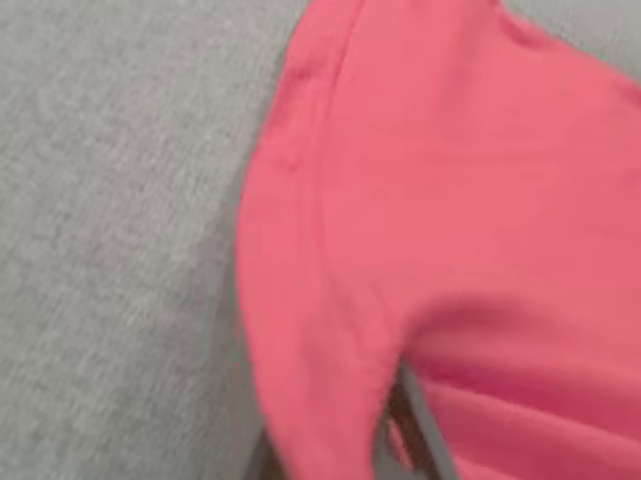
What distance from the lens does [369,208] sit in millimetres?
187

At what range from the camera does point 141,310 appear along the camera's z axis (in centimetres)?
15.0

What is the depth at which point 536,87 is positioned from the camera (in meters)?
0.30

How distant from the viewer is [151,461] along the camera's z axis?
0.13m

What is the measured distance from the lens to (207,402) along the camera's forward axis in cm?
14.3

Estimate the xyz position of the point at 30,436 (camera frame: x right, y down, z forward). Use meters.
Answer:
(-0.046, 0.031, 0.126)

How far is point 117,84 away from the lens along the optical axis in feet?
0.64

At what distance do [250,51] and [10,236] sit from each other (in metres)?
0.10

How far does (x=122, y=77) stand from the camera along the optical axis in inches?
7.72

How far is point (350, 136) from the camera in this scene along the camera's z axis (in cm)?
21.1

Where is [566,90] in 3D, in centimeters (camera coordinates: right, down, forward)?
(9.2, -5.5, 30.4)

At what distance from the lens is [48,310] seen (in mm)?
142

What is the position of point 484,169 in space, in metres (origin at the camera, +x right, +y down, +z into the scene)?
(0.047, -0.020, 0.231)
